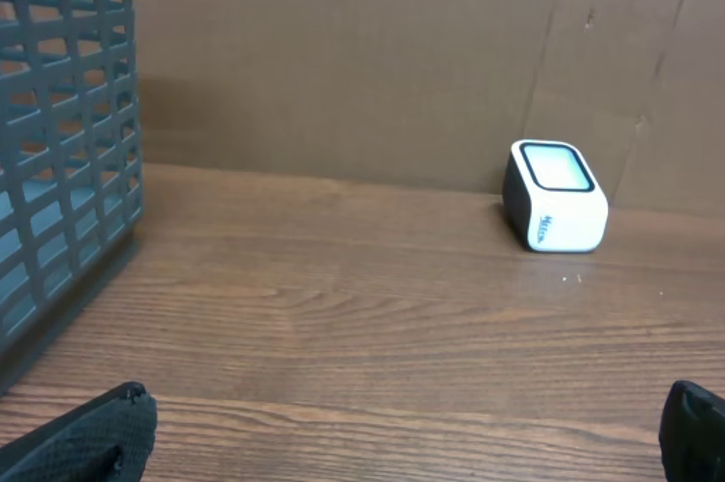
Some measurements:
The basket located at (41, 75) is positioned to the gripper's left.
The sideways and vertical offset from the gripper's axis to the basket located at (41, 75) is 7.9 inches to the left and 1.8 inches up.
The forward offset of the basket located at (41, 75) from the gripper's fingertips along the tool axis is 7.8 inches.
